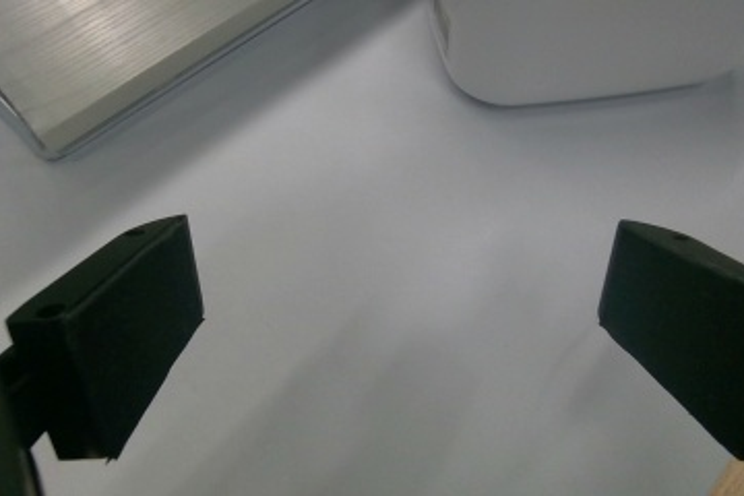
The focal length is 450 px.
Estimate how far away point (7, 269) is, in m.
0.164
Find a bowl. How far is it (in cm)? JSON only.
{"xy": [592, 52], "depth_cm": 15.6}
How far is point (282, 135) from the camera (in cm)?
18.5
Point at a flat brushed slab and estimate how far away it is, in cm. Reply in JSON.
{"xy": [87, 63], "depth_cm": 19.6}
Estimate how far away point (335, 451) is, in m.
0.123
